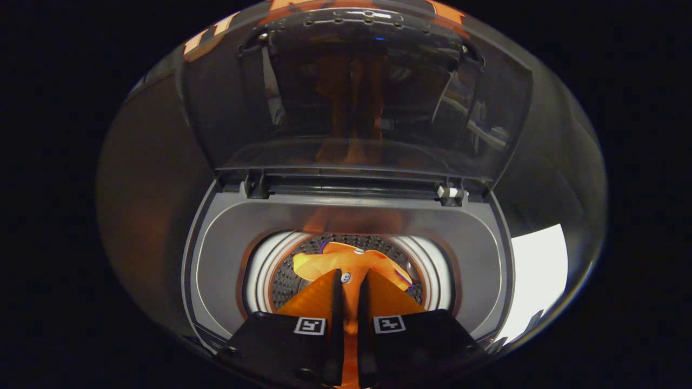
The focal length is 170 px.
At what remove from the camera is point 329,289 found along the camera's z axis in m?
0.105

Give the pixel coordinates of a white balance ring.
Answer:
(262, 270)

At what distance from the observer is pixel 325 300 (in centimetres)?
9.1

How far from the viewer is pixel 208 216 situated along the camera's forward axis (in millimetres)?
152

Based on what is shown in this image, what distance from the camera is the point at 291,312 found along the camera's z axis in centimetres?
7.2

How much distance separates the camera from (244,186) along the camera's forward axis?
17.7cm

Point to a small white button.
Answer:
[358, 250]

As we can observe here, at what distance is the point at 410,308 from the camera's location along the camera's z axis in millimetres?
76

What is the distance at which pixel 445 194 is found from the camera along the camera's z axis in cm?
22.7
